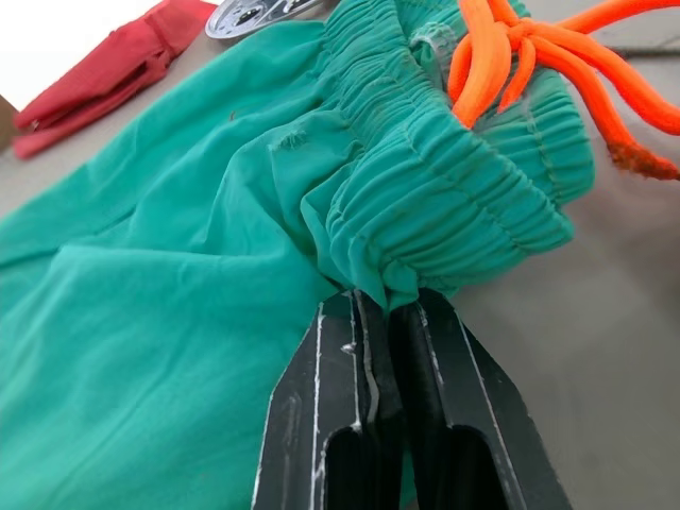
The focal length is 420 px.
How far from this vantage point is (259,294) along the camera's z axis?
4.07 inches

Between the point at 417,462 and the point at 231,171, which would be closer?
the point at 417,462

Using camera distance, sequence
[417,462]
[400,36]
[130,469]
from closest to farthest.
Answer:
[417,462]
[130,469]
[400,36]

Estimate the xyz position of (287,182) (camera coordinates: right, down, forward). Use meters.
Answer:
(-0.014, -0.019, 0.113)

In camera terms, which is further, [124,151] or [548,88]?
[124,151]

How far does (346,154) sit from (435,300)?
0.055m

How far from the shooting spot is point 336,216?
0.273ft

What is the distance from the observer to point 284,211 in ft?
0.372

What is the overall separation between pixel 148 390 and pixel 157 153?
140 millimetres

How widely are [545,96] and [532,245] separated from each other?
0.030 metres

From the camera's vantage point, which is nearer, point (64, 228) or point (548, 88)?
point (548, 88)

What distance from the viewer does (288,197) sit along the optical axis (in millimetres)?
112

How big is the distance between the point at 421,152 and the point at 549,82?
0.034 meters

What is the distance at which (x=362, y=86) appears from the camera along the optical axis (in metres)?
0.119

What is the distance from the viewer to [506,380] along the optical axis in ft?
0.214

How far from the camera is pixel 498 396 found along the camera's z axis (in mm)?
62

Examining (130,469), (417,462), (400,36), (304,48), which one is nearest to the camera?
(417,462)

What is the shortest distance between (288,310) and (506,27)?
8.0 centimetres

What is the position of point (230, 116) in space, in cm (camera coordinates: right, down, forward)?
(-5.1, -6.4, 19.3)

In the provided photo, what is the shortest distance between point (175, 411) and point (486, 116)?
92 mm

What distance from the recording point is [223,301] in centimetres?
10.7

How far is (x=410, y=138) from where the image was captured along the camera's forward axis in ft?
0.248

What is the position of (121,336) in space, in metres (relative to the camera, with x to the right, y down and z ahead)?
(-0.062, 0.024, 0.118)
